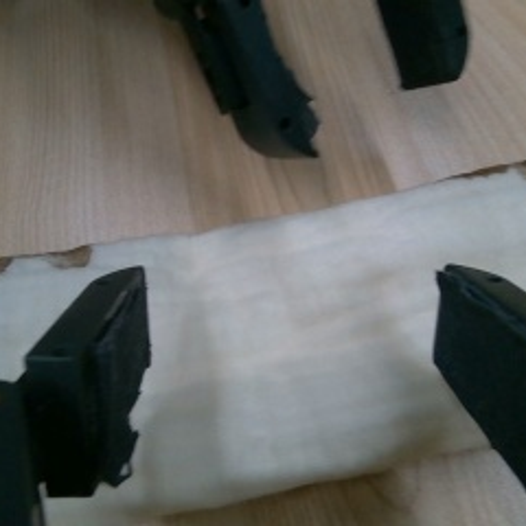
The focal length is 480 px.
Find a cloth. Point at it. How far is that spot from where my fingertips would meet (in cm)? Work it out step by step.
Where the fingertips would meet: pixel (288, 290), depth ≈ 11.2 cm
Cloth: pixel (299, 397), depth ≈ 12.3 cm
Forward = object depth - fingertip depth = 12.3 - 11.2 = 1.1 cm
Right of the fingertips ≈ 0.3 cm
Down from the fingertips ≈ 2.8 cm
Total distance = √(forward² + right² + down²) = √(1.1² + 0.3² + 2.8²) = 3.0 cm
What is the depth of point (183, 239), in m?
0.147
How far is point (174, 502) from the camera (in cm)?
11.3
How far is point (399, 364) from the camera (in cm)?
12.5
